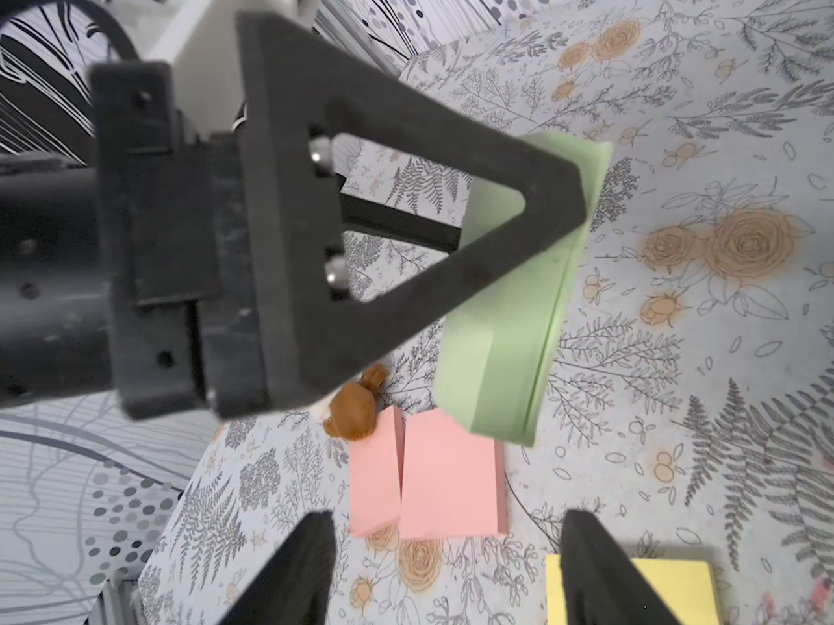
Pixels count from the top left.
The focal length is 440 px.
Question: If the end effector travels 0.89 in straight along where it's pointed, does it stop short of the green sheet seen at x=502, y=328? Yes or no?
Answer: Yes.

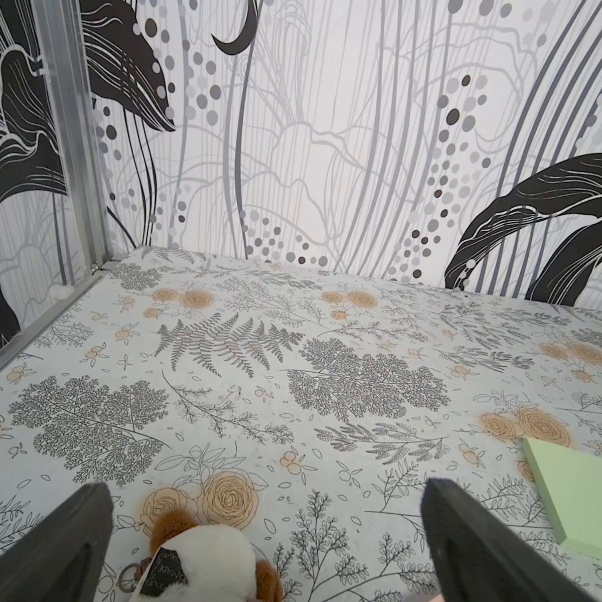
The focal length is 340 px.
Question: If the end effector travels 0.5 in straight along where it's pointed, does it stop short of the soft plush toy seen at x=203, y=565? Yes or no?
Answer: Yes.

